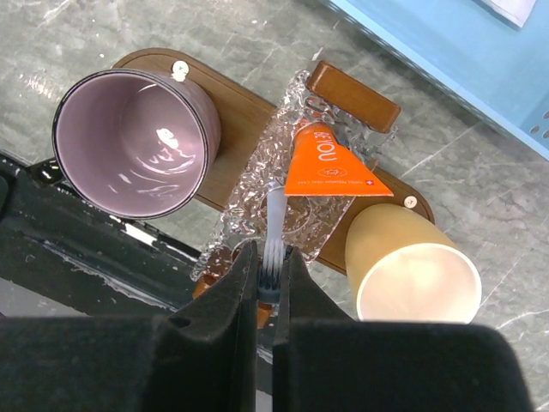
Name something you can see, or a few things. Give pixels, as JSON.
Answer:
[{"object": "slim pale toothbrush", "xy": [273, 214]}]

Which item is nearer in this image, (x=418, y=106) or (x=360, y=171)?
(x=360, y=171)

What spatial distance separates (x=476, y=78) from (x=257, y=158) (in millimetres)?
204

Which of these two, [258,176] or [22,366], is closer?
[22,366]

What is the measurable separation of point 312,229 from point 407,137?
13.4 cm

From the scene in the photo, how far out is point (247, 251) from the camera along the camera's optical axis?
0.13m

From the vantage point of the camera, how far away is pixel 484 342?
3.2 cm

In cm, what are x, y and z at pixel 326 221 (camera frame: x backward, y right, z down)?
(-26.4, 3.7, 1.1)

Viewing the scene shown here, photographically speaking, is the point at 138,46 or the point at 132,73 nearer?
the point at 132,73

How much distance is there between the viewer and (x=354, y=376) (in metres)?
0.03

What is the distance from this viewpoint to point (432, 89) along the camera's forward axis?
312 millimetres

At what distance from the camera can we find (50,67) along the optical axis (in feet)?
1.02

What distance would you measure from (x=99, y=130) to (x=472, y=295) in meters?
0.27

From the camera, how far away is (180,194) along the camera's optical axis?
0.24 meters

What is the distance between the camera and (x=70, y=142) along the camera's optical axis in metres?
0.23

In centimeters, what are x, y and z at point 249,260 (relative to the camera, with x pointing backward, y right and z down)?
(-12.0, -0.8, 1.7)

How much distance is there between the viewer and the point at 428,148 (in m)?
0.33

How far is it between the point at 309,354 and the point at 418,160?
1.095 feet
